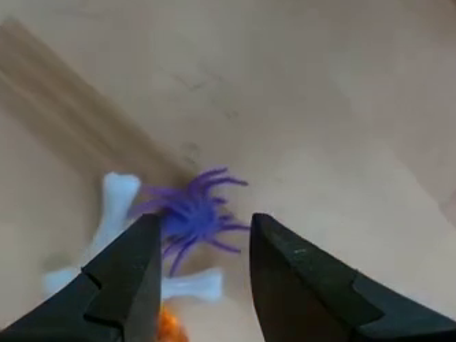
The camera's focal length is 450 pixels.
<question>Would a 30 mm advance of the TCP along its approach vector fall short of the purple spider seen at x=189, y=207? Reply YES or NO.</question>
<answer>NO</answer>
